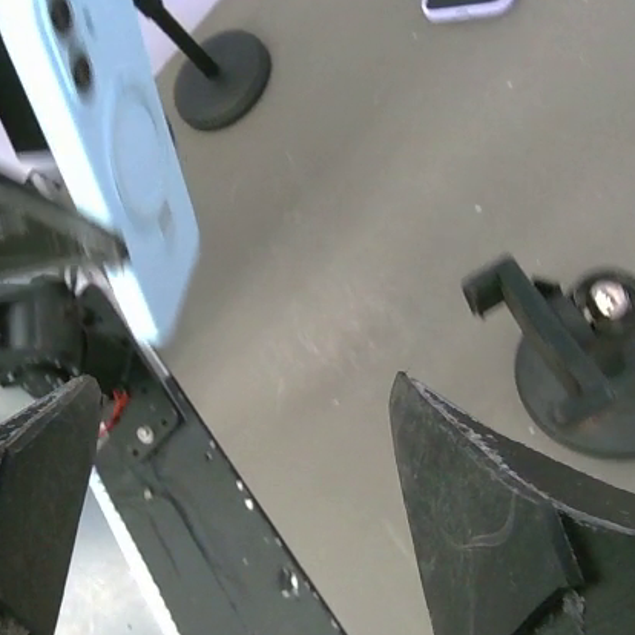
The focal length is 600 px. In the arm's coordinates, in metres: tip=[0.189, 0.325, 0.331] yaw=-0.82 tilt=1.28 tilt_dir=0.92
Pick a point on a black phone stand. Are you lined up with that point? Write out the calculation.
Black phone stand: pixel (617, 367)
Spot straight below the gripper: (469, 482)
Error right in the picture: about 0.099 m
Error up in the picture: about 0.061 m
Picture right, in the arm's axes = (cos(yaw), sin(yaw)) = (cos(-0.82), sin(-0.82)) = (0.682, -0.731)
Picture up, in the arm's axes = (-sin(yaw), cos(yaw)) = (0.731, 0.682)
Move = error right * picture right + error up * picture up = 0.099 * (0.682, -0.731) + 0.061 * (0.731, 0.682) = (0.112, -0.031) m
Target = tip + move = (0.189, 0.325) + (0.112, -0.031) = (0.301, 0.294) m
Length of the move = sqrt(0.112^2 + (-0.031)^2) = 0.116 m
Lined up (within 0.02 m)? 0.116 >= 0.02, so no
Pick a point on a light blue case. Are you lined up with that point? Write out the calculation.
Light blue case: pixel (109, 137)
Spot straight below the gripper: (469, 482)
Error right in the picture: about -0.053 m
Error up in the picture: about 0.092 m
Picture right, in the arm's axes = (cos(yaw), sin(yaw)) = (cos(-0.82), sin(-0.82)) = (0.682, -0.731)
Picture up, in the arm's axes = (-sin(yaw), cos(yaw)) = (0.731, 0.682)
Move = error right * picture right + error up * picture up = -0.053 * (0.682, -0.731) + 0.092 * (0.731, 0.682) = (0.031, 0.101) m
Target = tip + move = (0.189, 0.325) + (0.031, 0.101) = (0.220, 0.426) m
Length of the move = sqrt(0.031^2 + 0.101^2) = 0.106 m
Lined up (within 0.02 m)? 0.106 >= 0.02, so no
